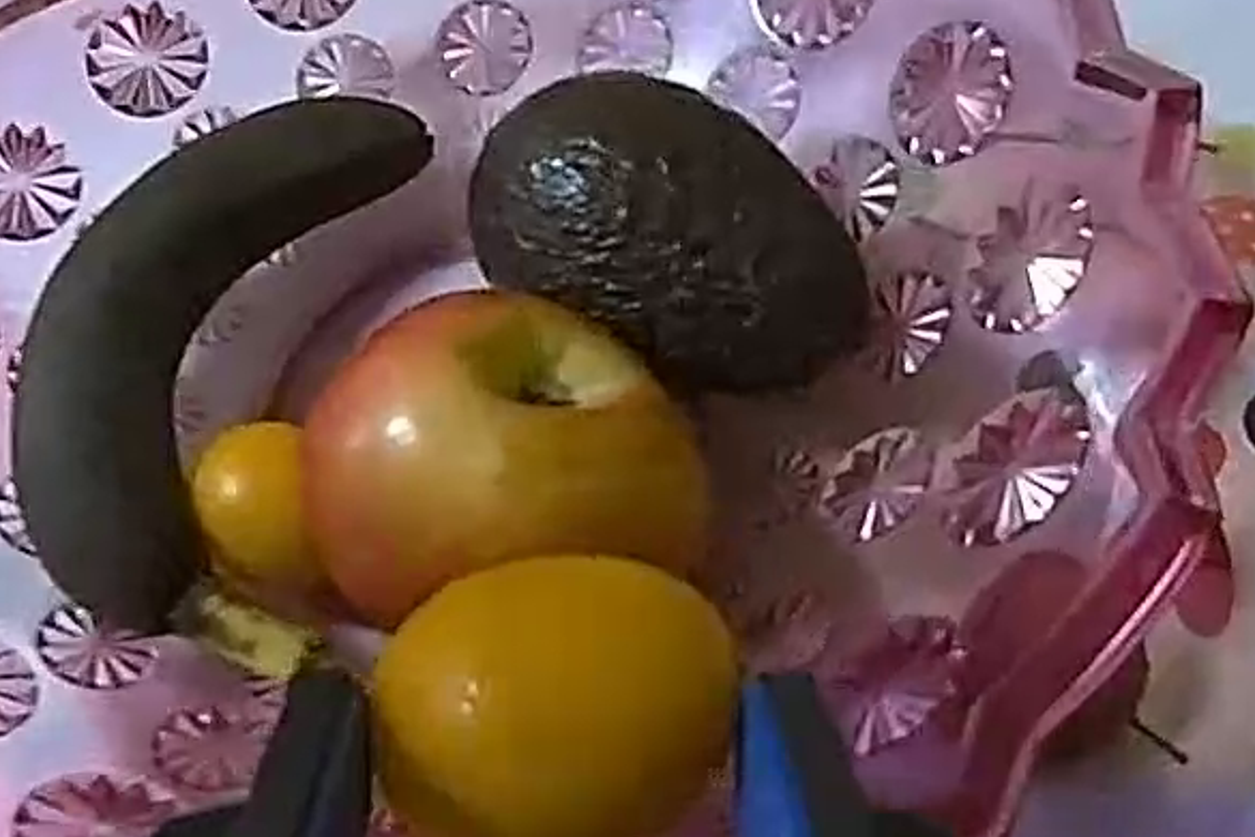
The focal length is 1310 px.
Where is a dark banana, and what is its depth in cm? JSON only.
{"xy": [119, 370], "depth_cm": 24.9}
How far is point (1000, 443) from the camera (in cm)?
20.5
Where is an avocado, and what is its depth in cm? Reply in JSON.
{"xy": [655, 230], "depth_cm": 23.0}
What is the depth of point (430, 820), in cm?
12.0
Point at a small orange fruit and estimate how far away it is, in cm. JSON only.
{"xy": [252, 498], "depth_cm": 23.8}
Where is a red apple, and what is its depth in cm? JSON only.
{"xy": [505, 456], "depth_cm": 19.3}
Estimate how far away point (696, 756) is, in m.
0.120
